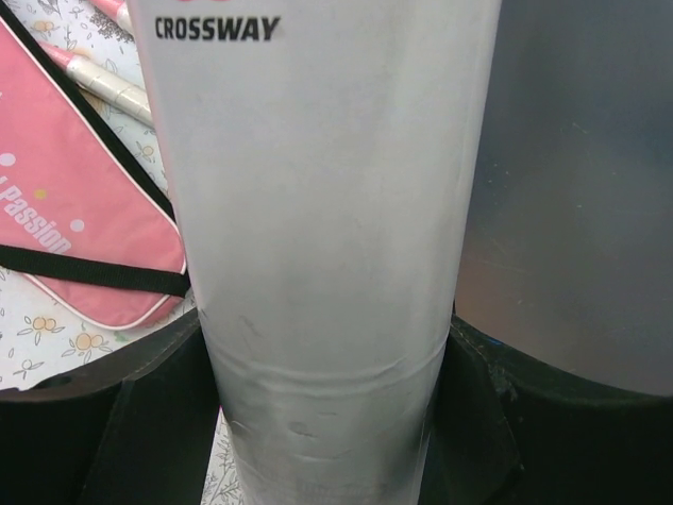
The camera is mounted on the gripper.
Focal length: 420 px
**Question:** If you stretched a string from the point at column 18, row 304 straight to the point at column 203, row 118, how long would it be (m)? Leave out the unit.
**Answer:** 0.350

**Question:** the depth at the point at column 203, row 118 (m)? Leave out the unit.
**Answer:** 0.064

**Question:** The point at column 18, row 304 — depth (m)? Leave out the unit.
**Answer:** 0.320

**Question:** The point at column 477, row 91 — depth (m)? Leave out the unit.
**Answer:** 0.070

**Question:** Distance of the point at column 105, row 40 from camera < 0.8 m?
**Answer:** yes

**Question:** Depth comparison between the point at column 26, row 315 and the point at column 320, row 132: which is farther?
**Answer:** point at column 26, row 315

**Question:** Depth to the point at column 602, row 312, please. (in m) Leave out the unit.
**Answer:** 0.432

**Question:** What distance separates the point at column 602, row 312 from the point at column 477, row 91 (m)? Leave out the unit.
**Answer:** 0.451

